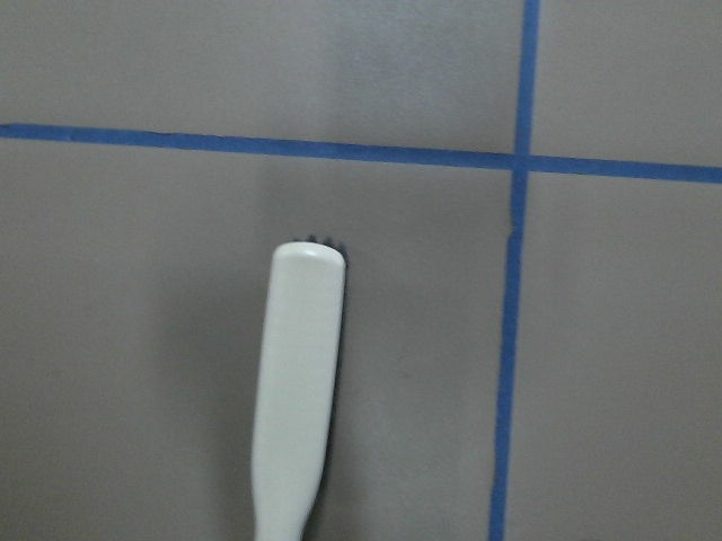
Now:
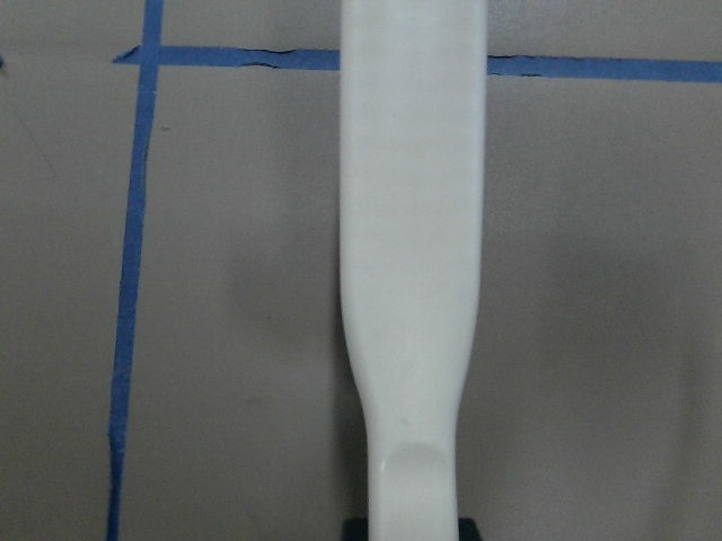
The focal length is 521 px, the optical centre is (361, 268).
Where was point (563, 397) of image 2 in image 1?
[172, 356]
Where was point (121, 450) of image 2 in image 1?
out of view
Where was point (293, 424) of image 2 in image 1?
out of view
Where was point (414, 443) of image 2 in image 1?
out of view
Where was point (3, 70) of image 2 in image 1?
out of view
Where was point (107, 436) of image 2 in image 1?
out of view
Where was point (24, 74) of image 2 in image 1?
out of view
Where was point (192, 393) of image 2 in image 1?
out of view
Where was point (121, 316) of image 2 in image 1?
out of view
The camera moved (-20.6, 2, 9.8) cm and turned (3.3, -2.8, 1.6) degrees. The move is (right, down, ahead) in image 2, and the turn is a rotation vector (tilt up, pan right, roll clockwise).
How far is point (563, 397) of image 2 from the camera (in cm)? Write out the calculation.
Match in image 1: (172, 356)
Lens distortion: small
Without the rotation = (172, 356) rotated by (-3.3, 2.8, -1.6) degrees = (201, 390)
Disparity in x = 201 - 563 = -362 px
Pixels from centre = 201 - 361 = -160 px
Depth = (focal length * move right - pixels from centre * move ahead) / disparity = (521 * (-20.6) - (-160) * 9.8) / (-362) = (-10732.6 - (-1568)) / (-362) = -9164.6 / (-362) = 25.3 cm
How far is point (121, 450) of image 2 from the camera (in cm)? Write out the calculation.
Match in image 1: out of view, so can't triangulate
Estimated depth: about 26.8 cm
